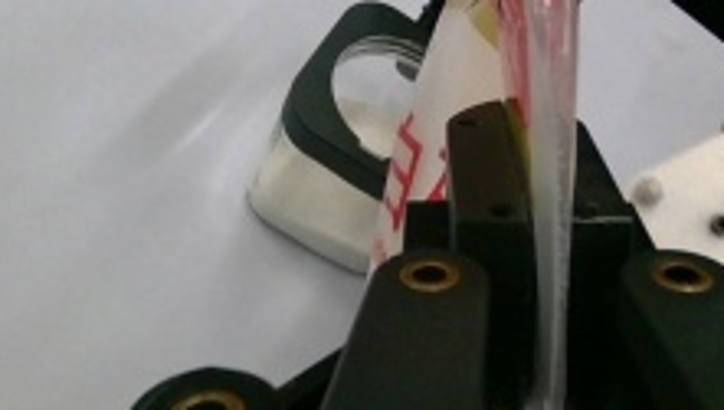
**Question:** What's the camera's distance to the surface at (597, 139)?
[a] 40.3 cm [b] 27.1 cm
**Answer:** a

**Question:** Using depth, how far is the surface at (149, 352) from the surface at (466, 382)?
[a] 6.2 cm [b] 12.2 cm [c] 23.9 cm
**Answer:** c

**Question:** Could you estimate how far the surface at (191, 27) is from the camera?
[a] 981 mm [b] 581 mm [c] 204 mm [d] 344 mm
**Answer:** d

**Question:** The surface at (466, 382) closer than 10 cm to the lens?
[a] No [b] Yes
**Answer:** b

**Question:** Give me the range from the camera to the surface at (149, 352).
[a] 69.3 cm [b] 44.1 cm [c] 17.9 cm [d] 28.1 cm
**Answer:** d

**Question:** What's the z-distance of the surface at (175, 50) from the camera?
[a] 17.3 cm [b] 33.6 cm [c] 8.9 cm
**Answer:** b

